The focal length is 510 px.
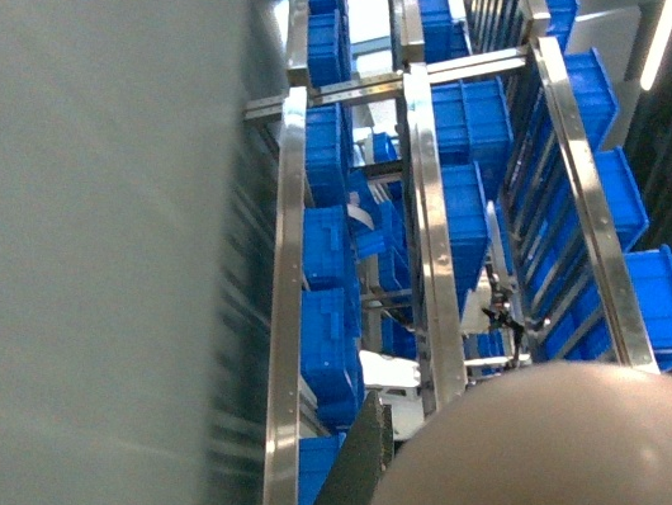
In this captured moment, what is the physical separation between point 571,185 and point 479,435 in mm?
2000

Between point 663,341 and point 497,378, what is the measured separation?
5.862 ft

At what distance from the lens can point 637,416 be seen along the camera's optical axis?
0.064 m

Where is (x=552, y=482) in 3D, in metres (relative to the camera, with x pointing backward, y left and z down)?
(-0.060, -0.027, 0.029)

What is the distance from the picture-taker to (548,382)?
0.237 ft

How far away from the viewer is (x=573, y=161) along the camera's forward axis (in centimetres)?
185.2

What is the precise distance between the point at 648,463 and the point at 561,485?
0.037ft

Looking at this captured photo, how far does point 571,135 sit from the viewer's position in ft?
6.267

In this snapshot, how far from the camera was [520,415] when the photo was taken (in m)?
0.069

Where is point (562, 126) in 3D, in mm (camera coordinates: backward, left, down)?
(-1944, -885, -495)

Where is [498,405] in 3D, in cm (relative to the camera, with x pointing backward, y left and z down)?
(-7.3, -2.4, 2.3)

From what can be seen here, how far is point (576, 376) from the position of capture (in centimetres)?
7.2

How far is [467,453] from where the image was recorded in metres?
0.069

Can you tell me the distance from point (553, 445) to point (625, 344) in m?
1.693

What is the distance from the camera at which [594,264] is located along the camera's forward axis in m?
1.669

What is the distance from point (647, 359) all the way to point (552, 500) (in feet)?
5.554

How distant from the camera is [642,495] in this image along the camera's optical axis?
0.056 m
